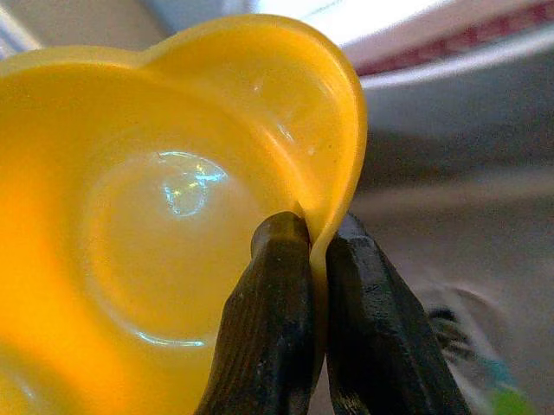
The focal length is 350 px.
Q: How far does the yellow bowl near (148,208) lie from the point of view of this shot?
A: ~4.8 in
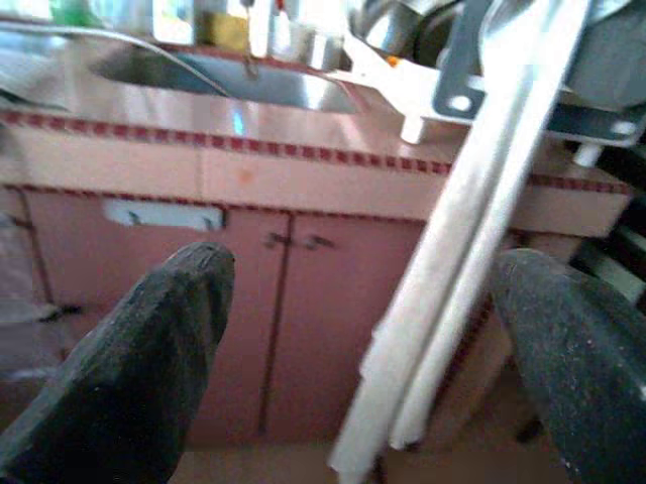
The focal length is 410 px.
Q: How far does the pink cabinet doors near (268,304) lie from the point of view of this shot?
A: ~25.3 in
